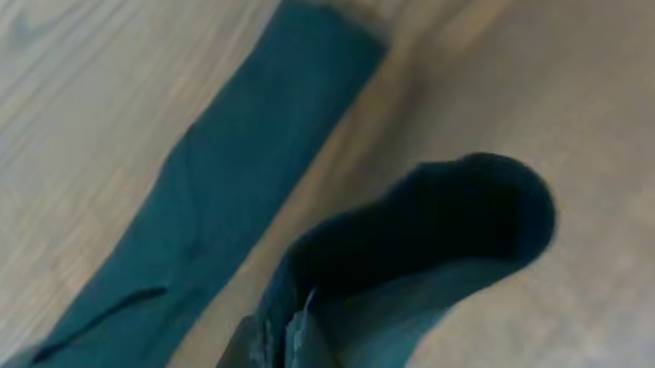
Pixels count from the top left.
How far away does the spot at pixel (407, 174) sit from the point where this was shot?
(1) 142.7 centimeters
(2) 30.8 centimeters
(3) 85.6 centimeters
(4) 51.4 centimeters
2
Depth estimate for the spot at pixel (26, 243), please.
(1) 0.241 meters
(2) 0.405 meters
2
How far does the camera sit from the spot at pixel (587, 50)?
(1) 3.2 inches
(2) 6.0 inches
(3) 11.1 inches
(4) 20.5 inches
3
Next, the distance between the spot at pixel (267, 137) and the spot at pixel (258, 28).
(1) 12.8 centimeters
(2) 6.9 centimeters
2
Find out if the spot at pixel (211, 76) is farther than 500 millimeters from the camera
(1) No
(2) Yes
1
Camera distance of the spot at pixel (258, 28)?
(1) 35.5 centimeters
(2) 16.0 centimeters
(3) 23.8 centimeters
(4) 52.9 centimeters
1
